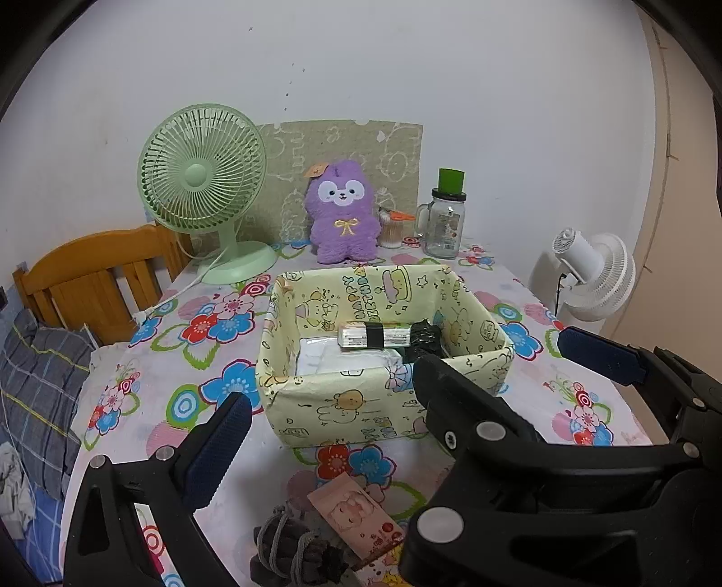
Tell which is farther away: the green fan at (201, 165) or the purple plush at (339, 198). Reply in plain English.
Of the green fan at (201, 165) and the purple plush at (339, 198), the one farther from the camera is the purple plush.
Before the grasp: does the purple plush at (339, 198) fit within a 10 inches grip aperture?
yes
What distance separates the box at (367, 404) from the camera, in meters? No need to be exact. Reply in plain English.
Relative to the camera, the box at (367, 404) sits at a depth of 0.19 meters.
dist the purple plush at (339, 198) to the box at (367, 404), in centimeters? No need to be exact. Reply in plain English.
Measured point to point, the purple plush at (339, 198) and the box at (367, 404) are 42 centimeters apart.
